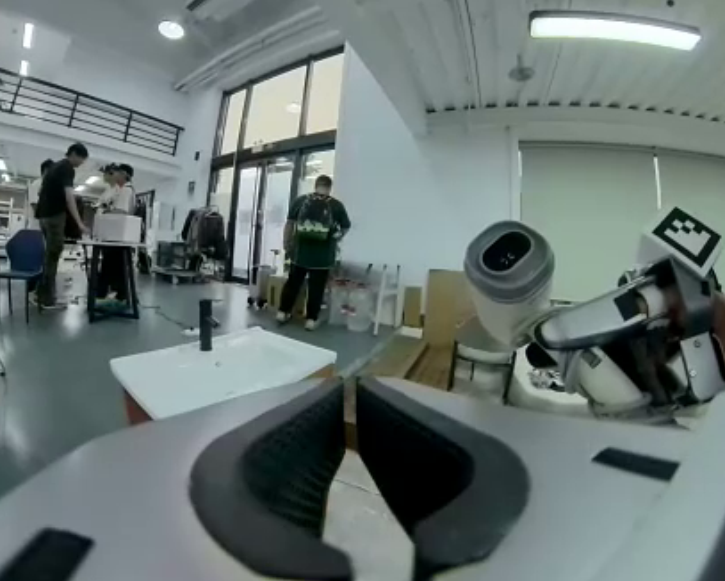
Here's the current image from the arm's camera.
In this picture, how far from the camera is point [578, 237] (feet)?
8.2 feet.
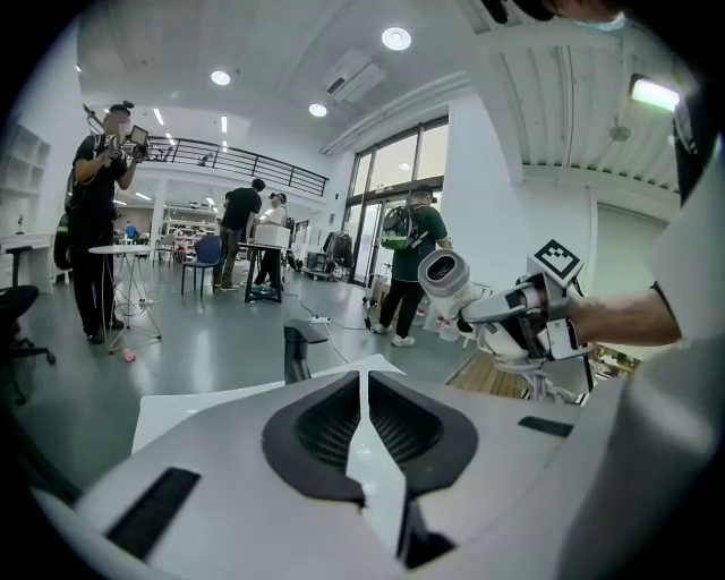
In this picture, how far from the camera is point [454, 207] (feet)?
8.1 feet.
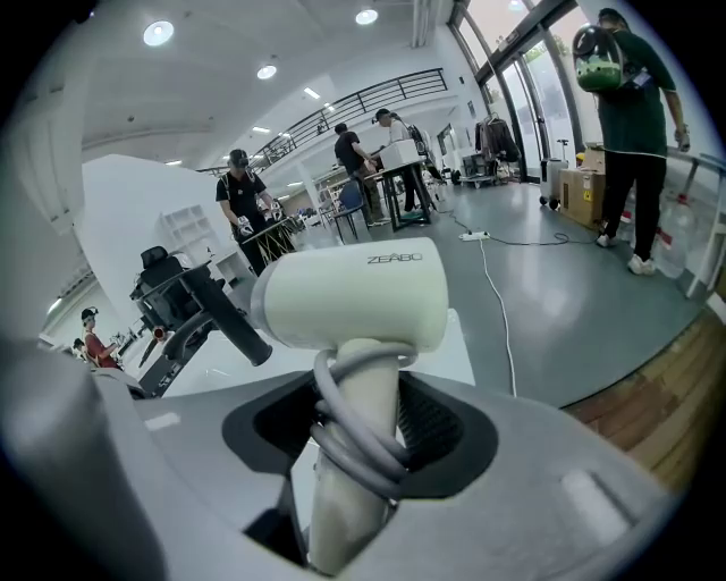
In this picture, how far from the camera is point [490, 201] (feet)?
6.4 feet.
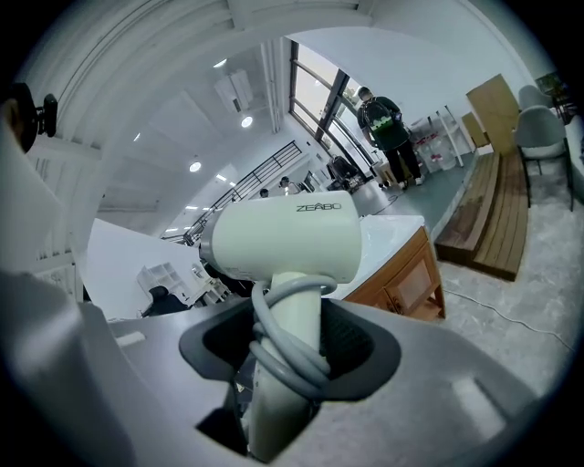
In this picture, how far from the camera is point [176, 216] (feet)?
22.5 feet.
